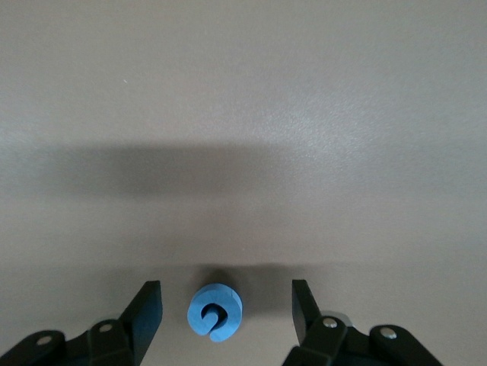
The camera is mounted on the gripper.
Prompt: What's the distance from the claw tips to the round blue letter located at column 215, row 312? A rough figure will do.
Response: 0.02 meters in a straight line.

